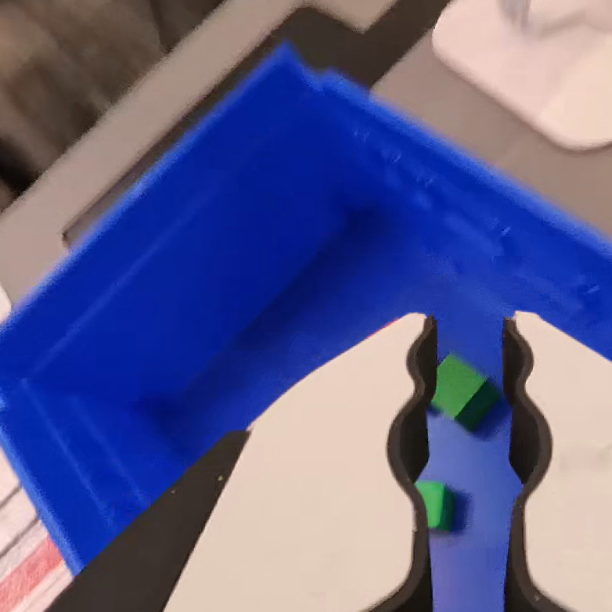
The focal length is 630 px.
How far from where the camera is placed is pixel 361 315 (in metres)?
0.359

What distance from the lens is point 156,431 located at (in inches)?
15.31

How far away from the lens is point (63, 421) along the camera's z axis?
335 millimetres

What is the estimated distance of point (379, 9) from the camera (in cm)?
47.3

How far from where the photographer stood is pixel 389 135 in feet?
0.941

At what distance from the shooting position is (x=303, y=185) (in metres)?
0.367

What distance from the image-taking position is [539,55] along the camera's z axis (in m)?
0.380

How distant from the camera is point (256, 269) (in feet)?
1.247
